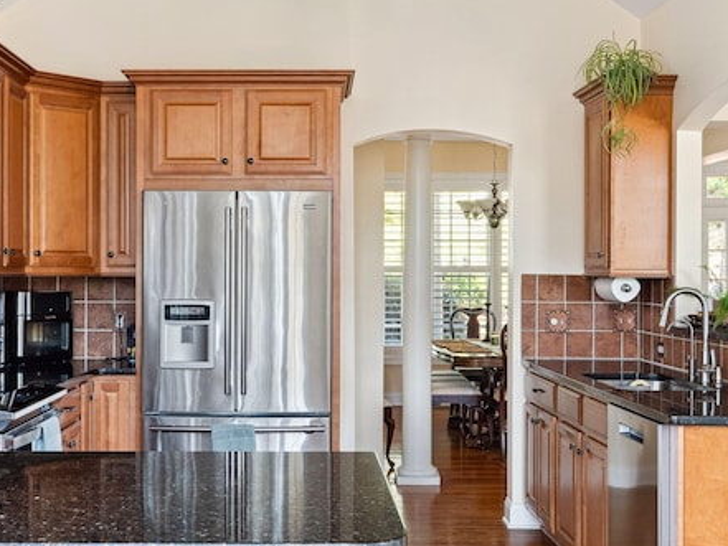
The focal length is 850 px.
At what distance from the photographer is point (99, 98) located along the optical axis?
436cm

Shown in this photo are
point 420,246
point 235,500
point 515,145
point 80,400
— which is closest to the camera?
point 235,500

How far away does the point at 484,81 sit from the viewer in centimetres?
478

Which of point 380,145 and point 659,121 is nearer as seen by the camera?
point 659,121

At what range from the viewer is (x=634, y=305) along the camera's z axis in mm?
4763

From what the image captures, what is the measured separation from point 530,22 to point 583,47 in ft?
1.06

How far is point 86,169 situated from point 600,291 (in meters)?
2.79

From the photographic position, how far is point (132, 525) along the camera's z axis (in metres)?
1.57

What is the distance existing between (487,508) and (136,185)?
2815 millimetres

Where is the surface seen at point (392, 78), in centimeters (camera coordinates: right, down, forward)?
(15, -108, 473)

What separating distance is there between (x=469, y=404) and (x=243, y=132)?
3425 mm

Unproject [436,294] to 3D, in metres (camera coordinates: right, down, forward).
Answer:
(0.74, 0.22, 8.81)

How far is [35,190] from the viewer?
418cm

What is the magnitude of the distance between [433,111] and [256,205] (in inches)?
50.2

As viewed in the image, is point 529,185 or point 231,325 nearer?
point 231,325

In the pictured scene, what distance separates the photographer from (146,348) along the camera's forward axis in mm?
4079

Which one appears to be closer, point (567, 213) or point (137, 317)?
point (137, 317)

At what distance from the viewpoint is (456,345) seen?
24.7ft

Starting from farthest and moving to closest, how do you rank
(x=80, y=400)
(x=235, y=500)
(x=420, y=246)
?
1. (x=420, y=246)
2. (x=80, y=400)
3. (x=235, y=500)

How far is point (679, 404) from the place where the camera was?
10.3 feet

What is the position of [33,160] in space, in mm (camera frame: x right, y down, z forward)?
(-1653, -563, 4171)

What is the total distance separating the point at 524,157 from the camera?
479 centimetres

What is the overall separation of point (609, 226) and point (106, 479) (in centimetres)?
308
